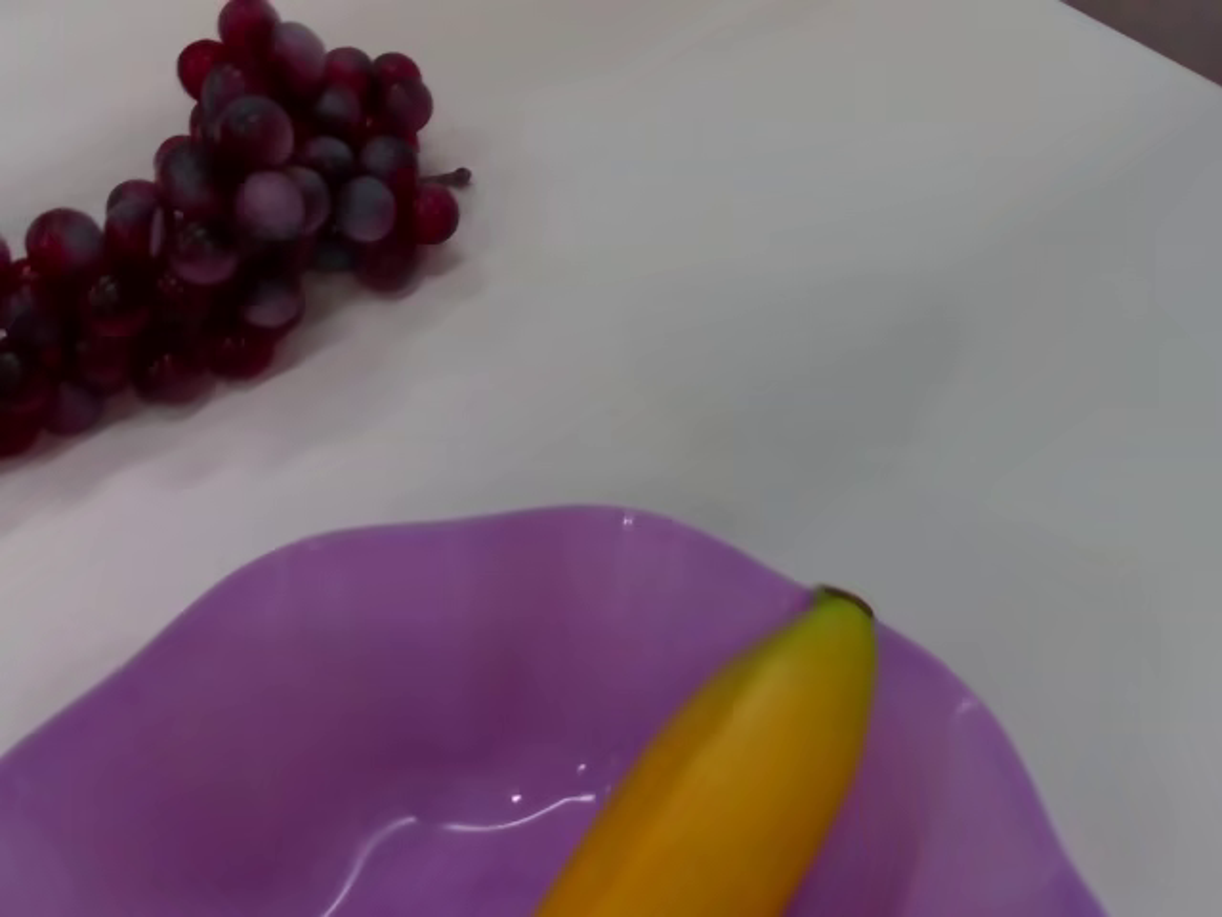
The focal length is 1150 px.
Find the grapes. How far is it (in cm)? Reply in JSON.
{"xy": [230, 190], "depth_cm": 30.0}
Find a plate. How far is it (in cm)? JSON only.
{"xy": [289, 688], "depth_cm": 23.9}
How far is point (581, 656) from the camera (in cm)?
25.1
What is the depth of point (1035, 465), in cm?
32.1
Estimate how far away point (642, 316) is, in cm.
35.0
